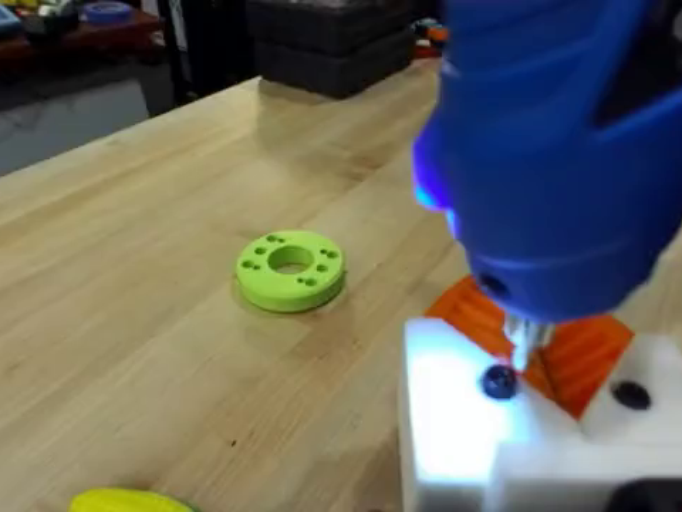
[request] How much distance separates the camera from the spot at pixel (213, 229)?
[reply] approximately 50.6 cm
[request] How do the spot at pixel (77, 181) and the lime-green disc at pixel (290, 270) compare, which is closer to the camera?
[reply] the lime-green disc at pixel (290, 270)
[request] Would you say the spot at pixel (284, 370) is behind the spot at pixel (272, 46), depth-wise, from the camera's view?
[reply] nope
